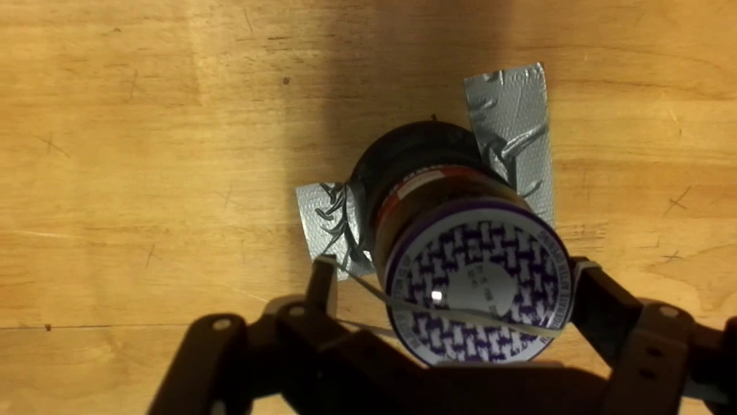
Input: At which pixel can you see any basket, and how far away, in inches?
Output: Not visible
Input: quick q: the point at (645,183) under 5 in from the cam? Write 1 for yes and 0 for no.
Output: 0
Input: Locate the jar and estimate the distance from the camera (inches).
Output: (486,261), 5.8 in
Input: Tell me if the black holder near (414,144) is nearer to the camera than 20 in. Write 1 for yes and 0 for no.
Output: 1
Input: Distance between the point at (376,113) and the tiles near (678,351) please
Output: Not in frame
